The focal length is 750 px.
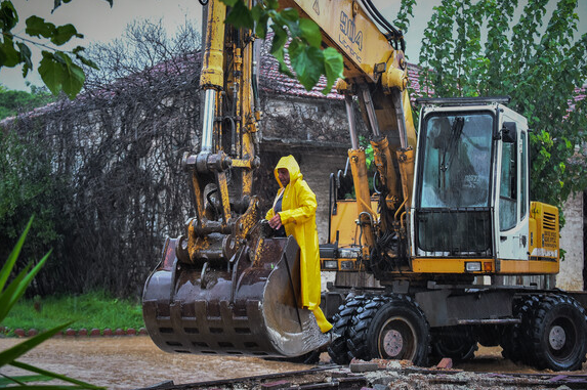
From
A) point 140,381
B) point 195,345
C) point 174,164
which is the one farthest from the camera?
point 174,164

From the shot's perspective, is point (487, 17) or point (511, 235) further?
point (487, 17)

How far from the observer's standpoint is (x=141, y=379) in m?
8.90

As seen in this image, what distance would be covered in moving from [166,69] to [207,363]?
269 inches

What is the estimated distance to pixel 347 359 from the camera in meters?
8.72

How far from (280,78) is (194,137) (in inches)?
98.3

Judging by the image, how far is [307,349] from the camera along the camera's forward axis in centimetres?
617

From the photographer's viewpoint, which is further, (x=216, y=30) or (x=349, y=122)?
(x=349, y=122)

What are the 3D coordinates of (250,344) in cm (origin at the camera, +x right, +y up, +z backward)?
(-33, -114, -572)

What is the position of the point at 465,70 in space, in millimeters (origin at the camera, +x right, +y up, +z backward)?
(3506, 2546, -15264)

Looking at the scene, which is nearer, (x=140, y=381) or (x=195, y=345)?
(x=195, y=345)

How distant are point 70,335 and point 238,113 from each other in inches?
324

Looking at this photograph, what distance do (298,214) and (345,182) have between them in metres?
9.34

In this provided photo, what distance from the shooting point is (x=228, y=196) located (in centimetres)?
632

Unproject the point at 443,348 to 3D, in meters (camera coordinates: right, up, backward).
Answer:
(2.19, -2.25, -10.97)

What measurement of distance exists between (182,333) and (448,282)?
4.89 m

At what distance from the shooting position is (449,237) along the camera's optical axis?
931 cm

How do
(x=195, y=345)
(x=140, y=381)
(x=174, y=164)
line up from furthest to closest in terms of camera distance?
(x=174, y=164) → (x=140, y=381) → (x=195, y=345)

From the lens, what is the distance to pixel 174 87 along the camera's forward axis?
1472cm

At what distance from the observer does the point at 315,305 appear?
20.8ft

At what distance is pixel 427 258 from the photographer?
9.33m

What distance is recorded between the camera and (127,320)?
1396 cm

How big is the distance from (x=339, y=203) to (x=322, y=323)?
4.54 meters
